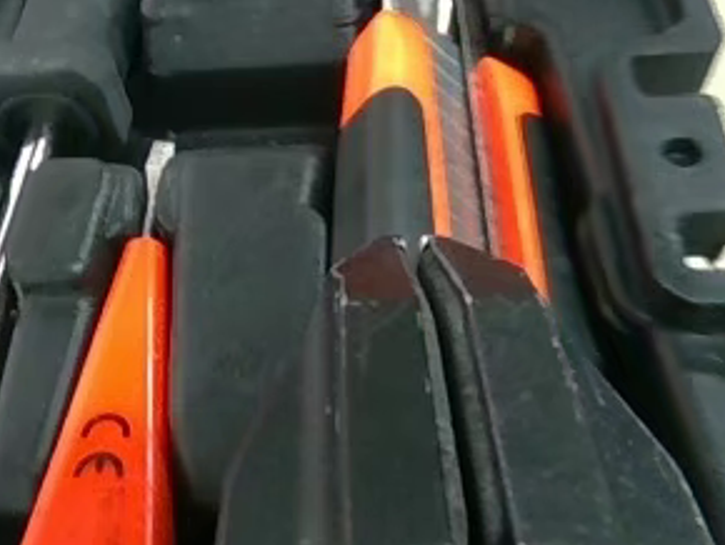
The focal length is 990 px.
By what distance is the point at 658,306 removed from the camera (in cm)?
11.7

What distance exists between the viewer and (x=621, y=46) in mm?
139

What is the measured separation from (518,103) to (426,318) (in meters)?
0.073

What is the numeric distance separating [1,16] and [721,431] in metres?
0.131

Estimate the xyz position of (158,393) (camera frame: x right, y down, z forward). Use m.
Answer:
(-0.025, 0.014, 0.118)

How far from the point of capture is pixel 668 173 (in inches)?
4.91

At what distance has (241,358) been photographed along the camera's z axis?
118 millimetres

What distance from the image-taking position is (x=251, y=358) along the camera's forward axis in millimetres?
118

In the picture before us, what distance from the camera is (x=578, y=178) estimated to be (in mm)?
135

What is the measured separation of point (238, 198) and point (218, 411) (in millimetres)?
32

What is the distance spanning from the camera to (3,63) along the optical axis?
145 millimetres

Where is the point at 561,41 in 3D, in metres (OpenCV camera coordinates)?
(0.029, -0.034, 0.146)

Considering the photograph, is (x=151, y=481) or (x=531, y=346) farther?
(x=151, y=481)

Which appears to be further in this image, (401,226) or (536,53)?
(536,53)

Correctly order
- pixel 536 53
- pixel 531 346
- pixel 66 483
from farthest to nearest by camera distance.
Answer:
pixel 536 53 → pixel 66 483 → pixel 531 346

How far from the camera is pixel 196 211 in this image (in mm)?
132

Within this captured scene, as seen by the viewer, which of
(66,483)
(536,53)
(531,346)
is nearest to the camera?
(531,346)

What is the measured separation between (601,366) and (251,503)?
2.83 inches

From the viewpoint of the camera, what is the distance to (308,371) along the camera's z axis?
0.073 m

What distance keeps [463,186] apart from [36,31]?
0.238 ft

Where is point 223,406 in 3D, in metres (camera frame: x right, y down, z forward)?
(-0.016, 0.015, 0.115)

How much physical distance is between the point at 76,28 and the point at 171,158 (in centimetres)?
2.9

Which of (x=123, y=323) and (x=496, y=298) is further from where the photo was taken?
(x=123, y=323)
